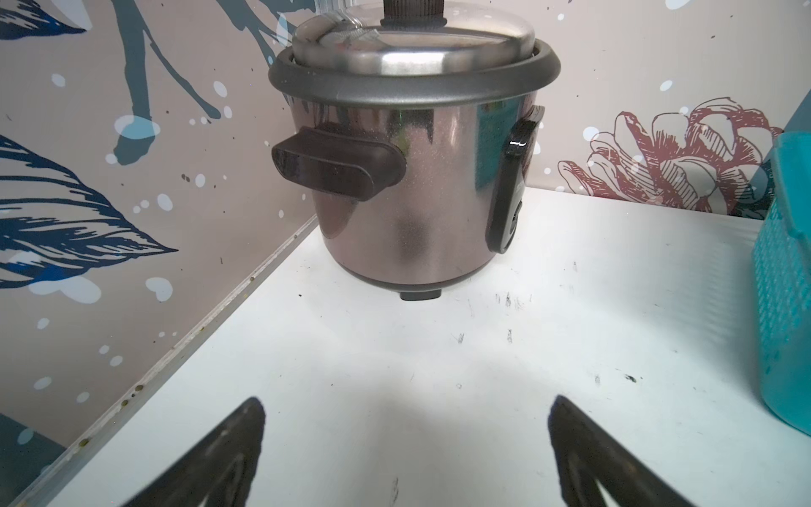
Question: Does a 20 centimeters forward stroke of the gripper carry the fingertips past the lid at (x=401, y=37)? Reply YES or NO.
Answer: YES

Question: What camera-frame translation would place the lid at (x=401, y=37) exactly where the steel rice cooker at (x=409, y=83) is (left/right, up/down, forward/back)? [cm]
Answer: Right 0.4 centimeters / down 3.3 centimeters / back 1.7 centimeters

